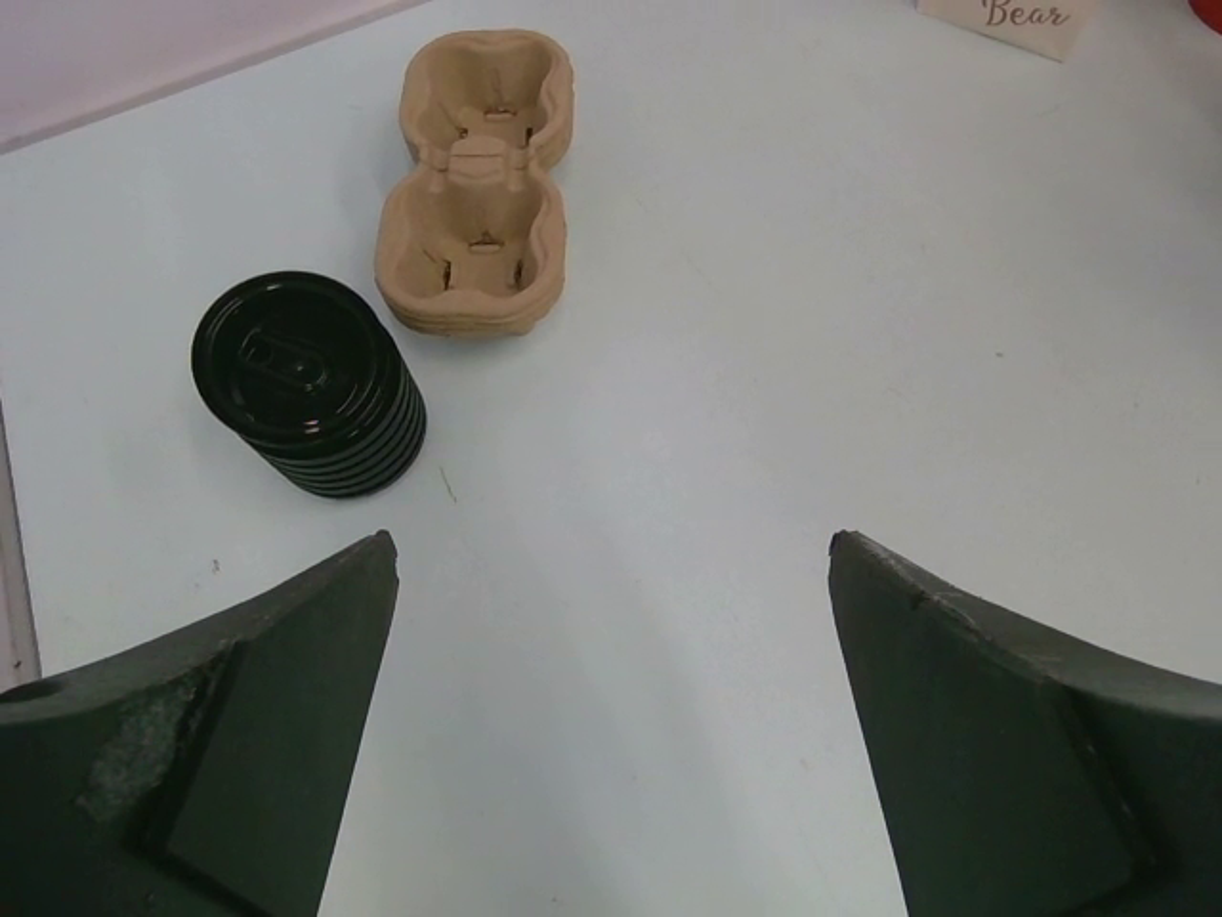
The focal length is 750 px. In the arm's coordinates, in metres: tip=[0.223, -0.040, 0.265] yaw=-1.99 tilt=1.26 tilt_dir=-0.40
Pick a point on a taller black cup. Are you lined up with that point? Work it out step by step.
Taller black cup: at (298, 367)
Going straight down, the gripper lands at: (646, 682)
Error right in the picture ≈ -0.169 m
Error up in the picture ≈ 0.146 m
Picture right, in the arm's axes = (cos(yaw), sin(yaw)) = (cos(-1.99), sin(-1.99)) = (-0.407, -0.913)
Picture up, in the arm's axes = (-sin(yaw), cos(yaw)) = (0.913, -0.407)
Move = error right × picture right + error up × picture up = -0.169 × (-0.407, -0.913) + 0.146 × (0.913, -0.407) = (0.202, 0.095) m
Target = tip + move = (0.223, -0.040) + (0.202, 0.095) = (0.425, 0.055) m
Length of the move = √(0.202² + 0.095²) = 0.223 m
Lined up (within 0.02 m)? 0.223 ≥ 0.02, so no
